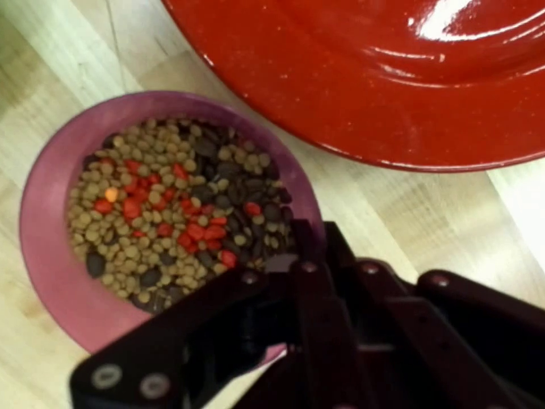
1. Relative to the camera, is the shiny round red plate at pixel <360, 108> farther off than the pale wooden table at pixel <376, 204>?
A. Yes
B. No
B
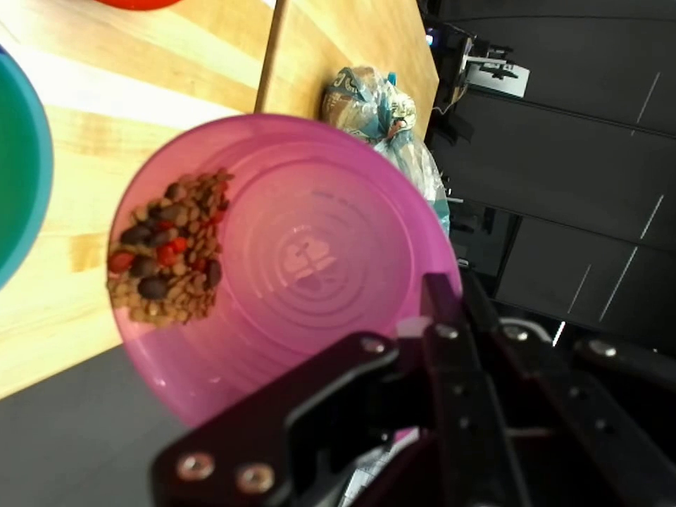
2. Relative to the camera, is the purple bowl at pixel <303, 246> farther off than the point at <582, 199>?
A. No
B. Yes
A
